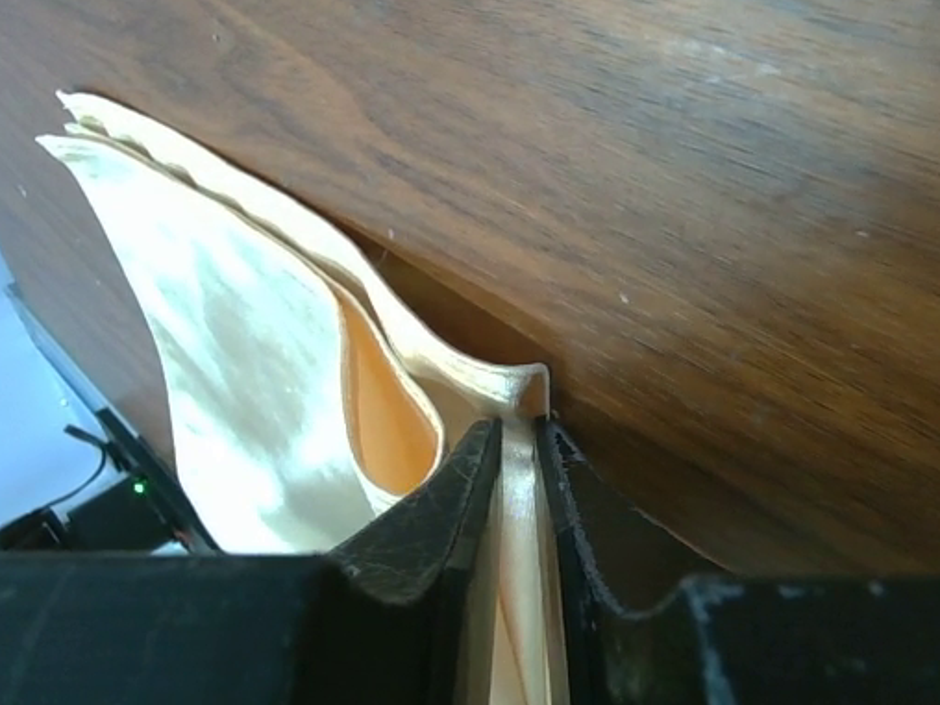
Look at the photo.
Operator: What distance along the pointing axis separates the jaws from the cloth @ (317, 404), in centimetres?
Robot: It's 5.5 centimetres.
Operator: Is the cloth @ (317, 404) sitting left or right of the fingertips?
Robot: Left, judging by the image.
